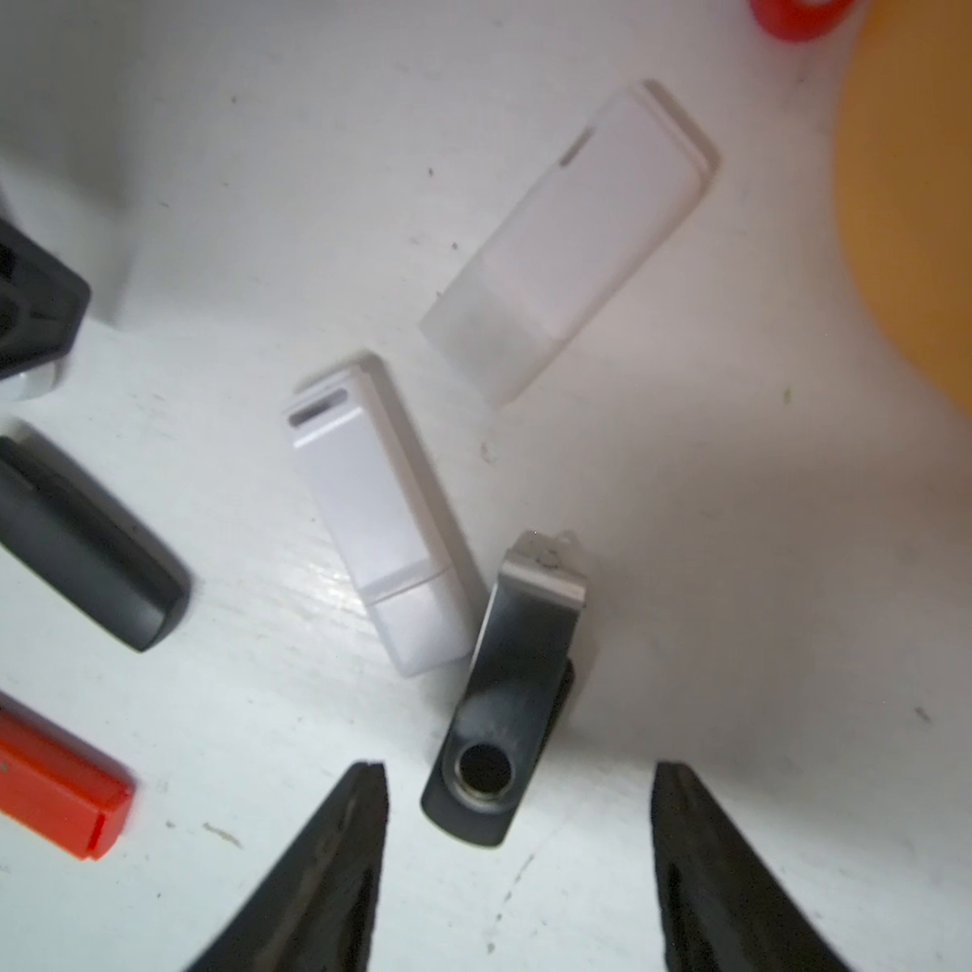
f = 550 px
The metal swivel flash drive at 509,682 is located 1.8cm from the end effector's fingertips.
